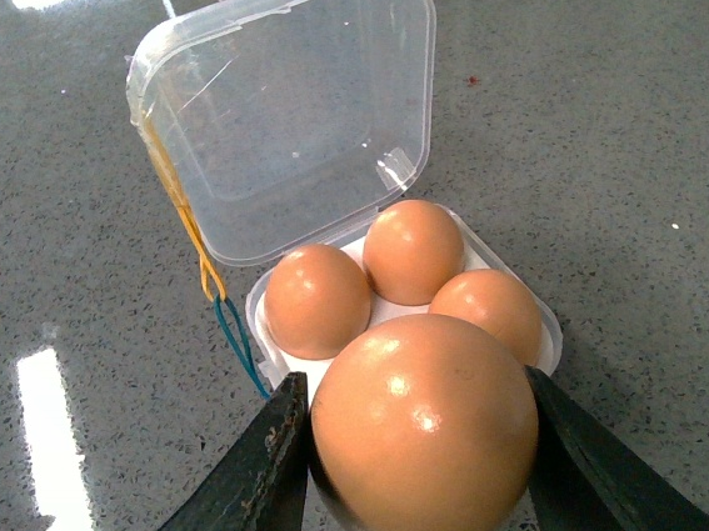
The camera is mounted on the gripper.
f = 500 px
what is distance of pixel (474,105) to the camera
34.1 cm
Between pixel (592,199) and pixel (440,213), what's closest to the camera?
Pixel (440,213)
How much distance separates the camera from pixel (220,366)?
22.8 cm
